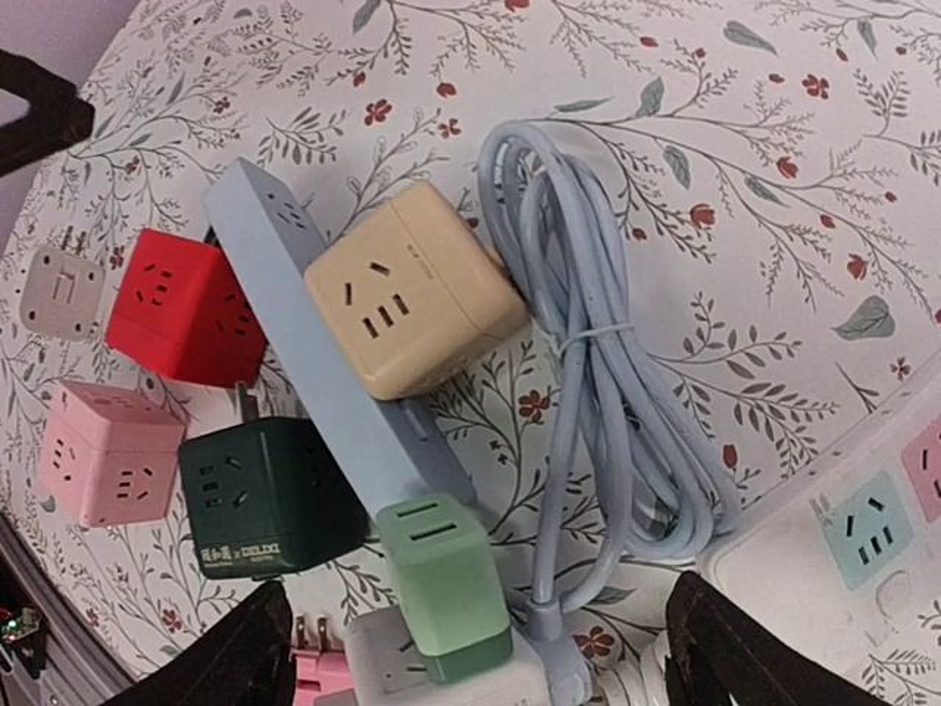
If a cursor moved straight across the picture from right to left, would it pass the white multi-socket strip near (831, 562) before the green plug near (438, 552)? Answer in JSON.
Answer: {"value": "yes"}
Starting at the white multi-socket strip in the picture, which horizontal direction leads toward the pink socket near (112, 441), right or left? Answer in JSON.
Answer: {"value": "left"}
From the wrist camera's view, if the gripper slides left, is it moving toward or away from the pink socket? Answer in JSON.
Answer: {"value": "toward"}
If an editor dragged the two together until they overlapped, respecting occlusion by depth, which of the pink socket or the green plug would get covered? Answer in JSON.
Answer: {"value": "the pink socket"}
